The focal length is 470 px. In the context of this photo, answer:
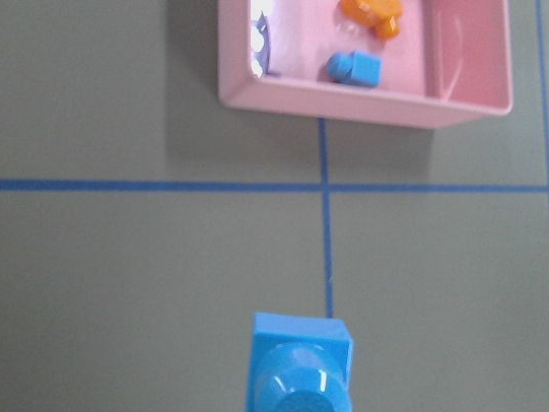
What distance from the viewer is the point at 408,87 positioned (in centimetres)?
56.9

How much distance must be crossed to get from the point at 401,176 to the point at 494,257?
0.176 m

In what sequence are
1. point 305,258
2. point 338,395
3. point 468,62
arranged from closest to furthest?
1. point 338,395
2. point 305,258
3. point 468,62

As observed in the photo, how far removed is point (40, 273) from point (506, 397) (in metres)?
0.570

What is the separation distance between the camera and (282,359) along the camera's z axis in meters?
0.162

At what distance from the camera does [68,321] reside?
0.395 m

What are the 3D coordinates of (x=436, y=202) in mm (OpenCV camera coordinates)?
(195, -4, 578)

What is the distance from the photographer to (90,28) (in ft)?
1.380

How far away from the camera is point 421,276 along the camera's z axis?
560mm

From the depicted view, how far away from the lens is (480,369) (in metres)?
0.588

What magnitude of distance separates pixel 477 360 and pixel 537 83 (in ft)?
1.266

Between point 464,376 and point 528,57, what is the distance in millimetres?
436

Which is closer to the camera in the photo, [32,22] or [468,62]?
[32,22]

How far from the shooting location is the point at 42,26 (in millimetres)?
403

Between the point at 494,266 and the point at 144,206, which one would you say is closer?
the point at 144,206

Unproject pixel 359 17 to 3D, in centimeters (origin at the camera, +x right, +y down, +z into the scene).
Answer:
(9.5, -21.0, 53.8)

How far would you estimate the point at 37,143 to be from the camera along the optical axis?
39.5 centimetres

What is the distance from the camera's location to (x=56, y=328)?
15.38 inches

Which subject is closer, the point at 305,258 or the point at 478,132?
the point at 305,258

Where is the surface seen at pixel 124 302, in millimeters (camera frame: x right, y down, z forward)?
(-134, 87, 415)

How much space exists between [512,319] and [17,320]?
57.5 centimetres

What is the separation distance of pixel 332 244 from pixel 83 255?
25.2 centimetres

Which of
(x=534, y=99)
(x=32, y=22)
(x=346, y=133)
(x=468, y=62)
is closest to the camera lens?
(x=32, y=22)
